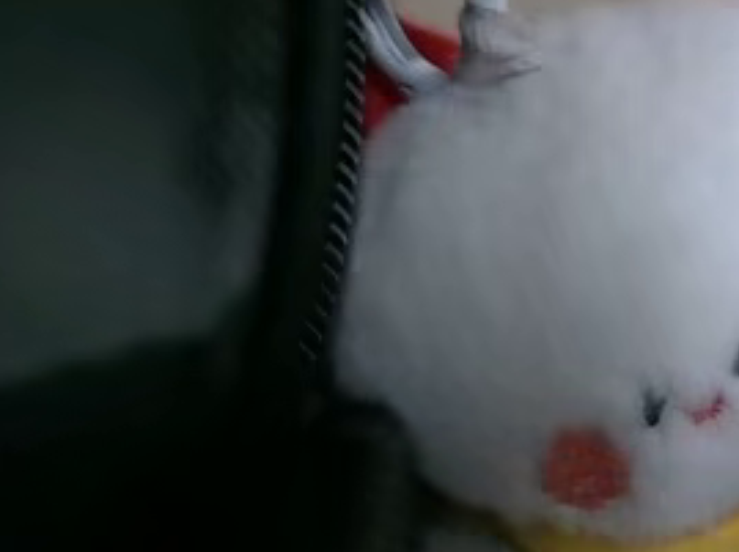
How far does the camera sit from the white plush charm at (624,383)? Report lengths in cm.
8.0
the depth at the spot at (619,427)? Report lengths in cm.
8.1
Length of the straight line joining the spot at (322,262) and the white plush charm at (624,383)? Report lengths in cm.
2.5
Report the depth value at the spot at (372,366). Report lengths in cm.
8.7
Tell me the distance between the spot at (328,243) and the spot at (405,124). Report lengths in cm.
1.1
